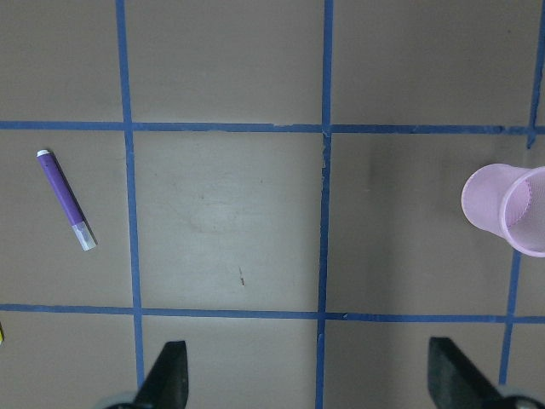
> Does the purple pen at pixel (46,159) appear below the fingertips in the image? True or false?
False.
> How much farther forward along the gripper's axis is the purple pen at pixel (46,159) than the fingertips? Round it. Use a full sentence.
The forward distance from the fingertips along the tool axis to the purple pen is 33 cm.
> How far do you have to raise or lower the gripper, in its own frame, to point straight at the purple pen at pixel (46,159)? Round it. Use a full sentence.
The up/down offset of the purple pen at pixel (46,159) from the tool axis, in the end effector's frame, is 8 cm up.
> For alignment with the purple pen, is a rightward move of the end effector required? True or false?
False.
